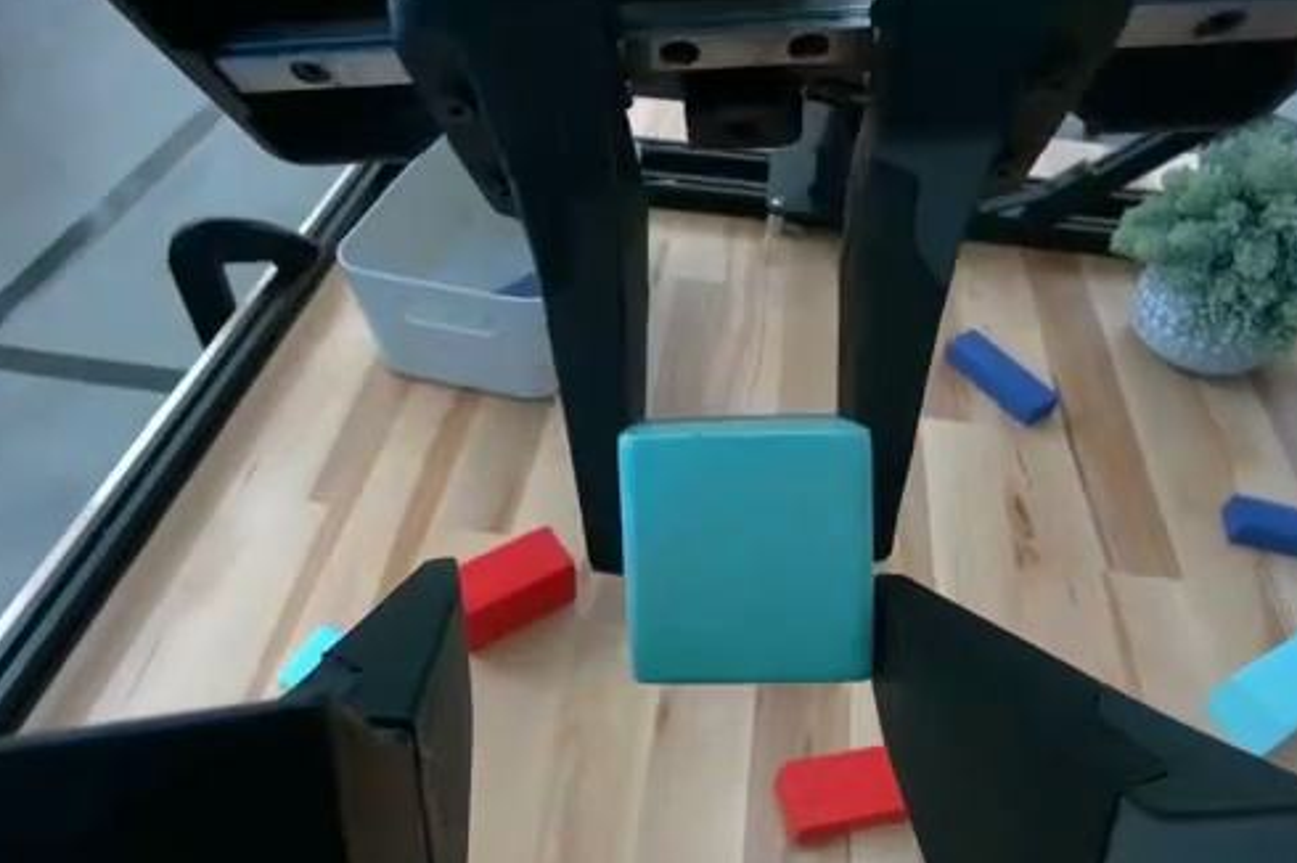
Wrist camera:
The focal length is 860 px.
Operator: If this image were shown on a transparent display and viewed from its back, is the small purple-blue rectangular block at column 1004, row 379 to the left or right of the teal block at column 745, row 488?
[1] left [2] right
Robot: [1]
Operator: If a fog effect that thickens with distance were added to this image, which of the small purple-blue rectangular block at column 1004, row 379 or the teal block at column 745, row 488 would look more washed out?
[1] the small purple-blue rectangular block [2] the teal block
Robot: [1]
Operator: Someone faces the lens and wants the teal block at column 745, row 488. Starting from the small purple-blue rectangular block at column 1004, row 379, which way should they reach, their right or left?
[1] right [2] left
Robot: [1]
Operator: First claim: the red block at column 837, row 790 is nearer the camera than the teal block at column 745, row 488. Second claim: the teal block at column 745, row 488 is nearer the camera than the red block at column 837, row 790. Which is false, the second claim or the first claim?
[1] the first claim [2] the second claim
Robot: [1]
